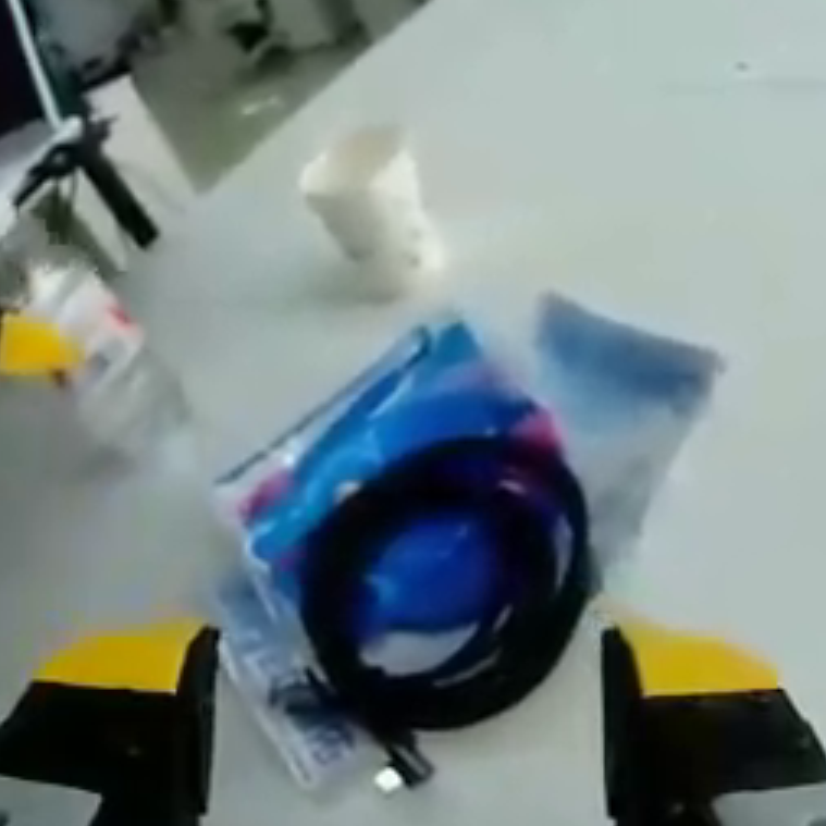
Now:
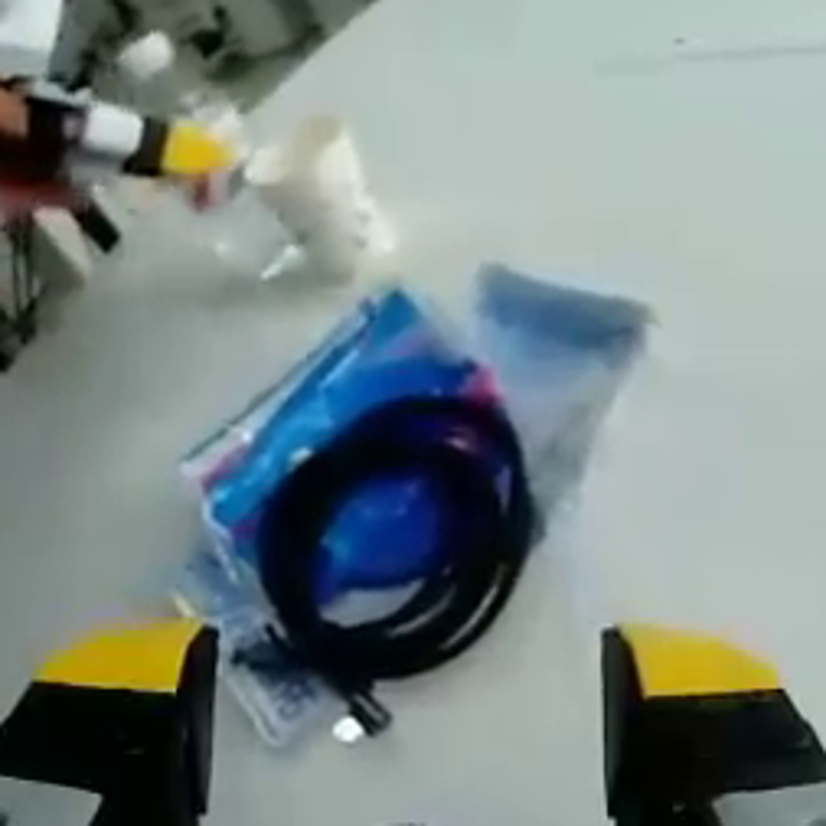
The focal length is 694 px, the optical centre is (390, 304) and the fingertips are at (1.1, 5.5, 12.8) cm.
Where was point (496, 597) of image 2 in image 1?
[549, 653]
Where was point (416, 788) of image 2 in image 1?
out of view
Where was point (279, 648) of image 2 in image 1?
[317, 691]
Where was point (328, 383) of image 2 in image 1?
[377, 413]
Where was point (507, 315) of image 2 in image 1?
[569, 352]
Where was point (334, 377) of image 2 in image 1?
[384, 407]
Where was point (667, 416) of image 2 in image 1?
[732, 463]
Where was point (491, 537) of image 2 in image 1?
[545, 589]
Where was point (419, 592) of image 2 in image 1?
[467, 644]
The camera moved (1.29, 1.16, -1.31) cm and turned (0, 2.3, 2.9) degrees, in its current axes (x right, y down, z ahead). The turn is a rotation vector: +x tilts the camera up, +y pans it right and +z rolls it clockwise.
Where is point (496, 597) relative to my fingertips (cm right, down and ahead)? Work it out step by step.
In image 1: (549, 653)
Lens distortion: too large to triangulate
Depth by eye ≈ 20.4 cm
Right of the camera ≈ 3.4 cm
Down from the camera ≈ 9.3 cm
From the fingertips = (right, down, depth) - fingertips = (3.4, 9.3, 20.4) - (1.1, 5.5, 12.8) = (2.3, 3.8, 7.6) cm
Is that point where the fingertips would close? no
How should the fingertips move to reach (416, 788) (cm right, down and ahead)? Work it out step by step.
In image 1: out of view, so can't triangulate
Depth by eye ≈ 17.9 cm
Right of the camera ≈ 0.8 cm
Down from the camera ≈ 15.2 cm
From the fingertips = (right, down, depth) - fingertips = (0.8, 15.2, 17.9) - (1.1, 5.5, 12.8) = (-0.3, 9.7, 5.1) cm
Is that point where the fingertips would close? no
